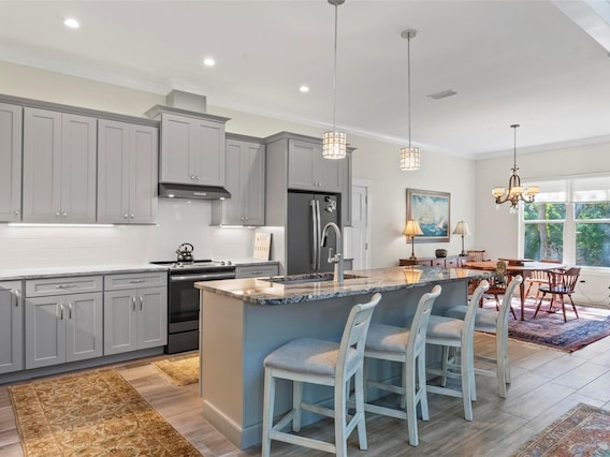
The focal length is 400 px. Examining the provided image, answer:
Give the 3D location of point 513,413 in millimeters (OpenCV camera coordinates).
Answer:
(1503, 1333, 2883)

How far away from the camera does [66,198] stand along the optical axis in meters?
3.98

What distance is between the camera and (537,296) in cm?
729

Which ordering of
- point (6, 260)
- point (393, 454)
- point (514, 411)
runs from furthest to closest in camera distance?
point (6, 260) → point (514, 411) → point (393, 454)

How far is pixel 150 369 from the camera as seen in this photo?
151 inches

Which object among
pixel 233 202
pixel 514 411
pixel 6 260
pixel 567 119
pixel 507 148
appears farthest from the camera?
pixel 507 148

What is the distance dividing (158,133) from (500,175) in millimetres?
7204

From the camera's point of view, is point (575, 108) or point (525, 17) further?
point (575, 108)

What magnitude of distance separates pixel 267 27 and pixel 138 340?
3.24m

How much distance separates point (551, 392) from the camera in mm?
3294

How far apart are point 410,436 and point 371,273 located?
1.39m

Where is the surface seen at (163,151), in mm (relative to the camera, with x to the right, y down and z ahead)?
(-1564, -851, 4490)

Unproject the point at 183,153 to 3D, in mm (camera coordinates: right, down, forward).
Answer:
(-1389, -851, 4617)

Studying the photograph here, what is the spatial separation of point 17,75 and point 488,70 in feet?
16.0

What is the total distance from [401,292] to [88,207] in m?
3.18

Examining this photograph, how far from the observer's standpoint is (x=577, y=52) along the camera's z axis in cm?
387

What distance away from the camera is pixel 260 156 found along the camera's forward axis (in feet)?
17.6

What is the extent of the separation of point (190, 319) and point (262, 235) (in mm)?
1455

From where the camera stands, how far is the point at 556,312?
6.44m

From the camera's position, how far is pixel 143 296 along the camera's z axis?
4.14 m

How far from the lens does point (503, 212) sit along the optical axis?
339 inches

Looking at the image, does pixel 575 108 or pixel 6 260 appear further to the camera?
pixel 575 108
